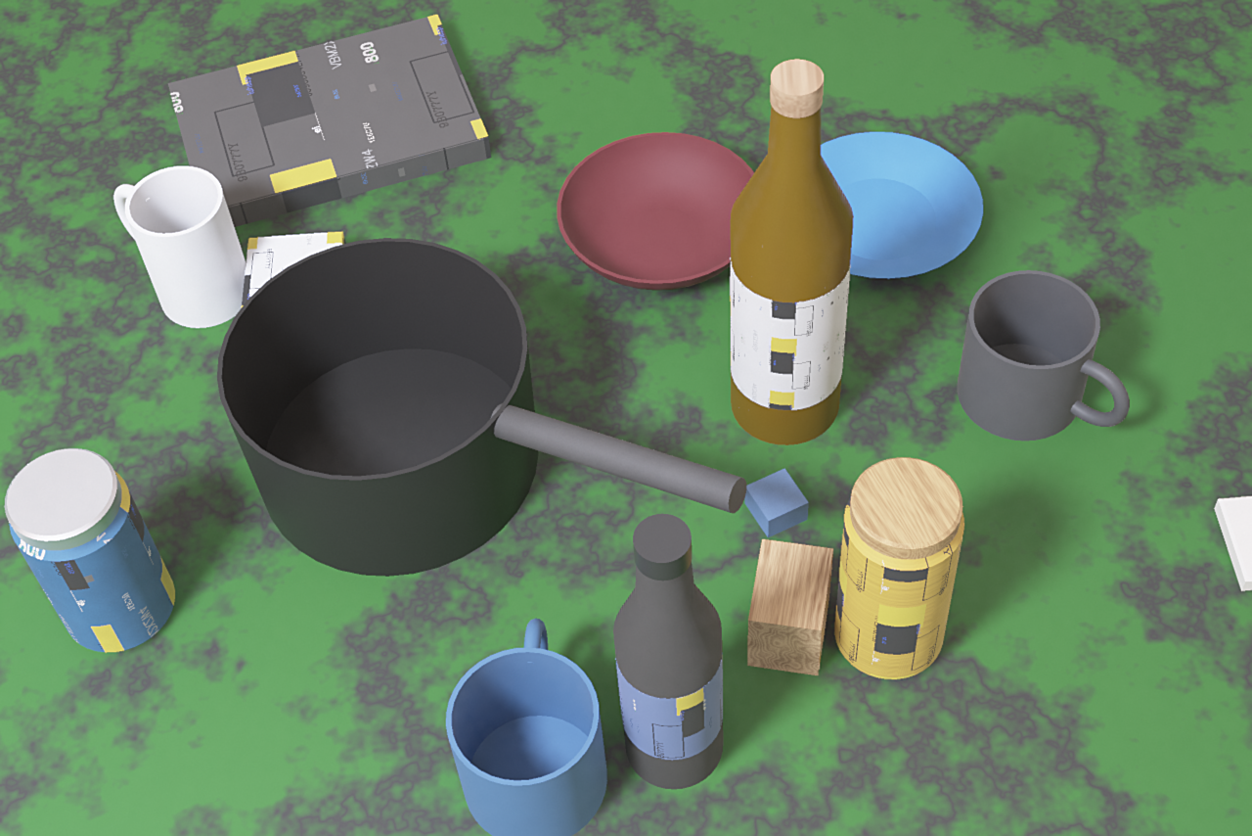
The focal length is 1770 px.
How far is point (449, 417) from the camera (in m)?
1.24
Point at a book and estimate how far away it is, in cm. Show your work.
Pixel: (331, 119)
Edge pixels: (188, 158), (466, 83)
Size in the image = √((466 - 188)² + (158 - 83)²) = 288 px
True size ≈ 22.7 cm
Depth = focal length · true size / size in the image = 1770 · 22.7 / 288 = 139.5 cm
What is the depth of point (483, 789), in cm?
100.3
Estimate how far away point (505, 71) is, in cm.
146.2
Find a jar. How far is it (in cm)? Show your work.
Pixel: (898, 567)
Edge pixels: (841, 558), (954, 577)
Size in the image = √((954 - 841)² + (577 - 558)²) = 115 px
True size ≈ 6.5 cm
Depth = focal length · true size / size in the image = 1770 · 6.5 / 115 = 100.0 cm
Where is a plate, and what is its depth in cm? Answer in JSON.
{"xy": [904, 203], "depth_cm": 134.6}
